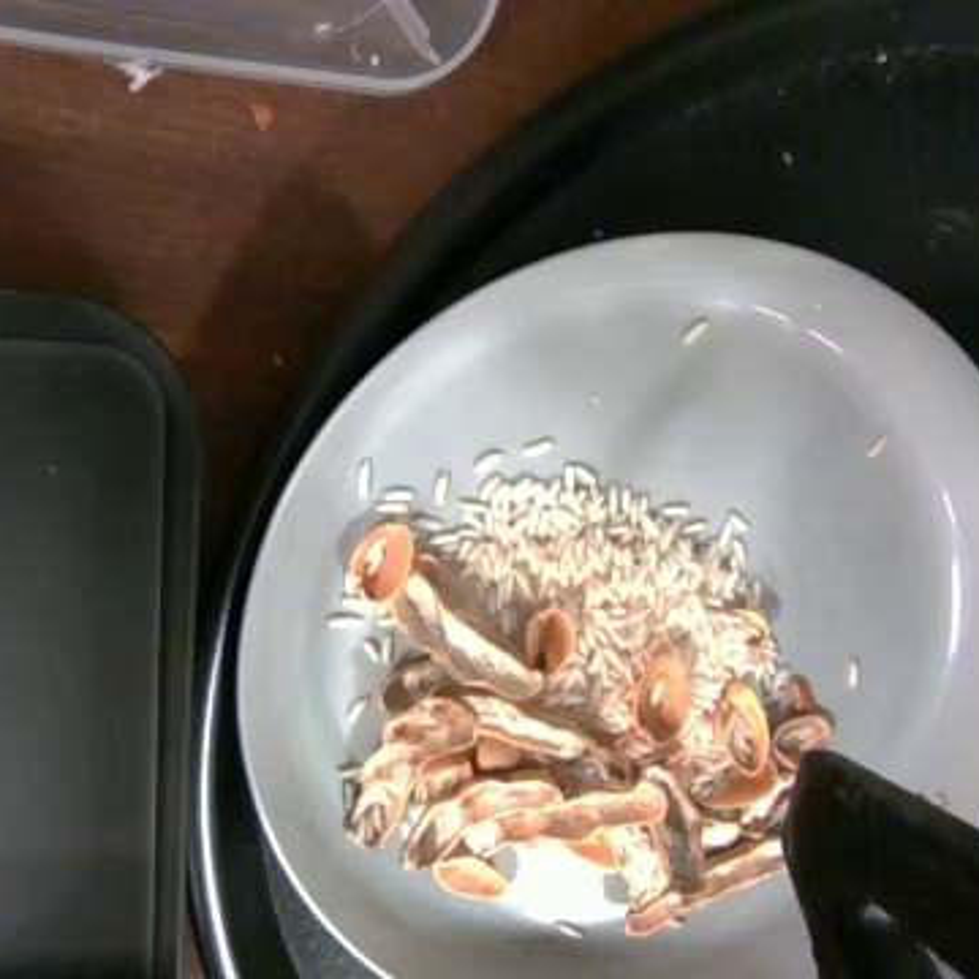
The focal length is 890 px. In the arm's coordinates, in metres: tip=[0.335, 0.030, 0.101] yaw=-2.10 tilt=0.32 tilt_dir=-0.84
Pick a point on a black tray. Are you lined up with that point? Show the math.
Black tray: at (977, 145)
Where the gripper would land: (313, 572)
Gap right in the picture ~ 0.149 m
Gap up in the picture ~ 0.098 m
Picture right, in the arm's axes = (cos(yaw), sin(yaw)) = (cos(-2.10), sin(-2.10)) = (-0.505, -0.863)
Picture up, in the arm's axes = (-sin(yaw), cos(yaw)) = (0.863, -0.505)
Move = gap right * picture right + gap up * picture up = 0.149 * (-0.505, -0.863) + 0.098 * (0.863, -0.505) = (0.009, -0.178) m
New position = tip + move = (0.335, 0.030) + (0.009, -0.178) = (0.344, -0.148) m
Length of the move = sqrt(0.009**2 + (-0.178)**2) = 0.178 m
Lined up (within 0.02 m)? 0.178 >= 0.02, so no
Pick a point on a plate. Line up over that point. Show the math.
Plate: at (735, 420)
Where the gripper would land: (313, 572)
Gap right in the picture ~ 0.103 m
Gap up in the picture ~ 0.035 m
Picture right, in the arm's axes = (cos(yaw), sin(yaw)) = (cos(-2.10), sin(-2.10)) = (-0.505, -0.863)
Picture up, in the arm's axes = (-sin(yaw), cos(yaw)) = (0.863, -0.505)
Move = gap right * picture right + gap up * picture up = 0.103 * (-0.505, -0.863) + 0.035 * (0.863, -0.505) = (-0.022, -0.107) m
New position = tip + move = (0.335, 0.030) + (-0.022, -0.107) = (0.313, -0.077) m
Length of the move = sqrt((-0.022)**2 + (-0.107)**2) = 0.109 m
Lined up to begin with (within 0.02 m)? 0.109 >= 0.02, so no
